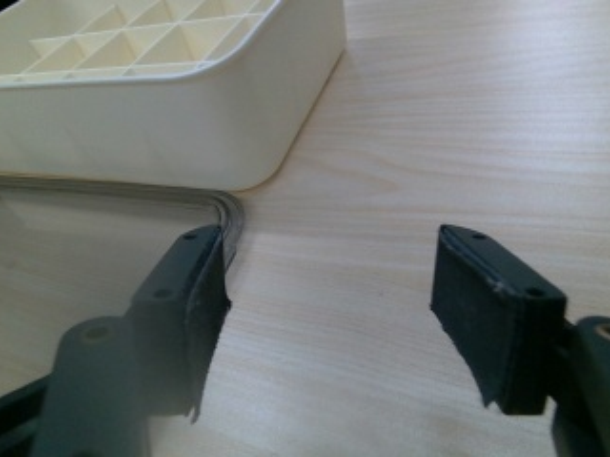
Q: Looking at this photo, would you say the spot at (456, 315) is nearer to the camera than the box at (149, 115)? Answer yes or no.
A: Yes
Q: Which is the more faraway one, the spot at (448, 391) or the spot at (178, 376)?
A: The spot at (448, 391)
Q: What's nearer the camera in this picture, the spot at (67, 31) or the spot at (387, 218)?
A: The spot at (387, 218)
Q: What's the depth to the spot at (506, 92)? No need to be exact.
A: Roughly 0.24 meters
